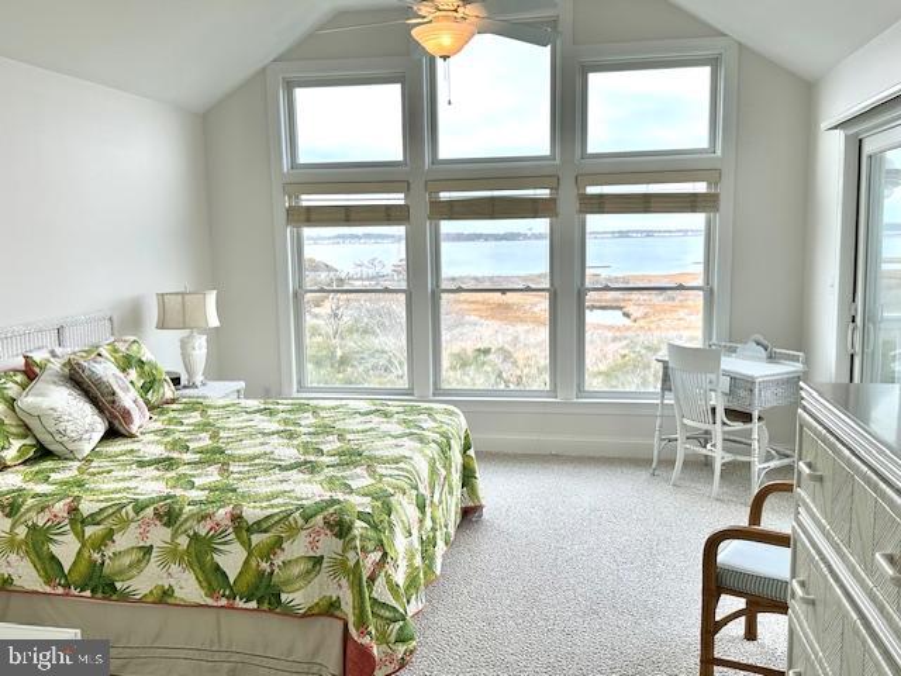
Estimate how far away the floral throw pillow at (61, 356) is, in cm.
356.2
